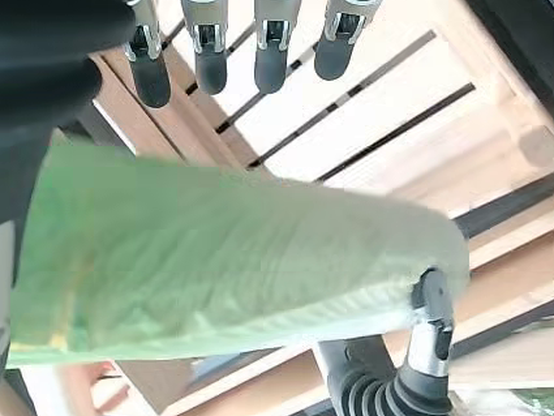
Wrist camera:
Query: Depth of point 194,265 from the viewer?
Result: Approximately 0.12 m
Query: Compare point 347,43 with point 545,361: which one is closer to the camera?
Result: Point 347,43
Query: Please tell me whether point 50,183 or point 469,355 is farther from the camera.
Result: Point 469,355
Query: Could you tell me how far apart point 157,47 and point 194,265 really are?
Result: Approximately 0.10 m
Query: Is point 157,47 in front of point 13,205, as seen from the camera?
Result: No
Query: Say how far point 469,355 is from point 50,183.
Result: Approximately 0.49 m
Query: Length of the straight line joining point 545,361 and point 13,205?
Result: Approximately 0.47 m
